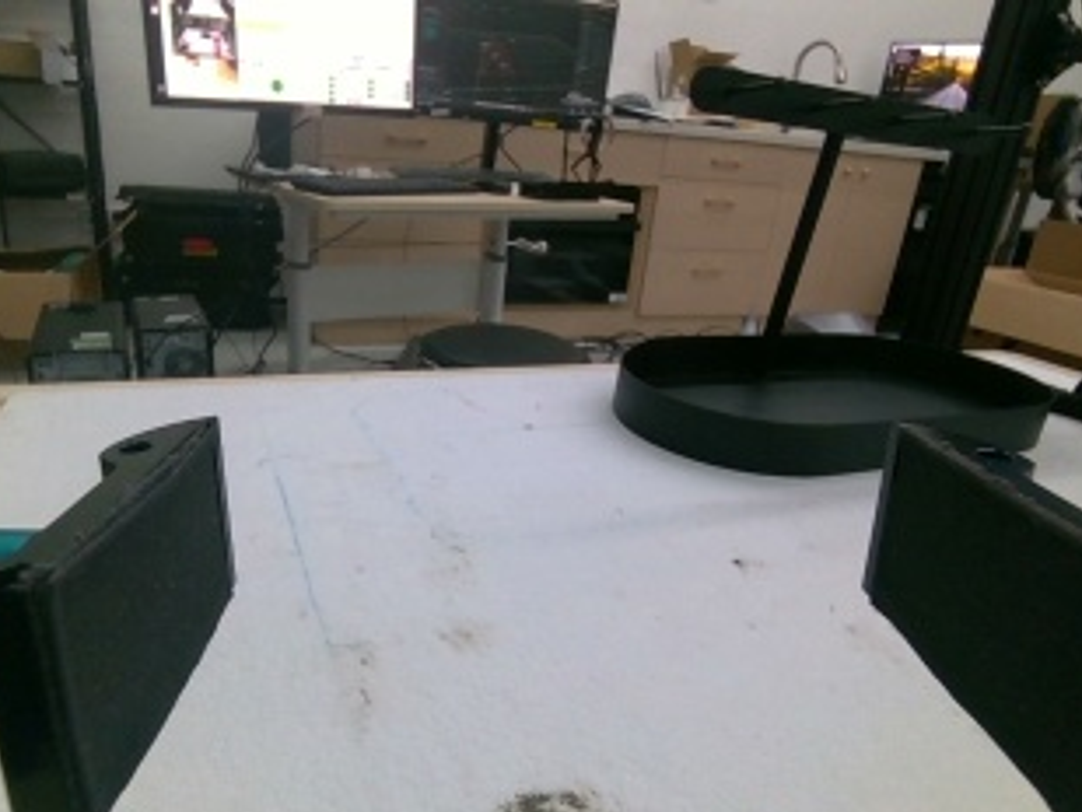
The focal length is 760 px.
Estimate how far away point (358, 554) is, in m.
0.30
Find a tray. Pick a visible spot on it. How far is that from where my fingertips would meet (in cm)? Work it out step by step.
Where the fingertips would meet: at (537, 470), depth: about 11.4 cm
Tray: at (835, 386), depth: about 55.2 cm
Forward = object depth - fingertip depth = 55.2 - 11.4 = 43.8 cm
Right of the fingertips: about 25.4 cm
Down from the fingertips: about -3.2 cm
Total distance = sqrt(forward^2 + right^2 + down^2) = sqrt(43.8^2 + 25.4^2 + (-3.2)^2) = 50.7 cm
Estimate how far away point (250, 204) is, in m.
2.56
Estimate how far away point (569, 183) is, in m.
1.83
